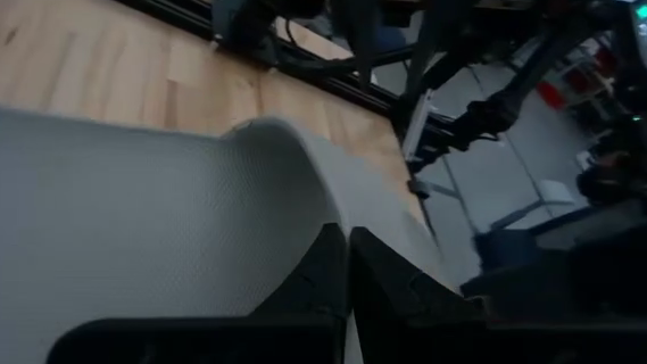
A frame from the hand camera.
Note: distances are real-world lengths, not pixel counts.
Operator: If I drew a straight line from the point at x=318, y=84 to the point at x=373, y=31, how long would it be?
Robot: approximately 47.8cm
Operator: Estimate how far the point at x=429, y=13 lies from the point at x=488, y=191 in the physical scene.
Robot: approximately 315.1cm
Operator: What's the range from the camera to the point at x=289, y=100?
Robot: approximately 63.5cm
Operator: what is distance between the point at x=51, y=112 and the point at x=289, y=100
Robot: approximately 35.5cm
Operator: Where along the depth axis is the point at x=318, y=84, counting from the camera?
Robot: approximately 70.9cm
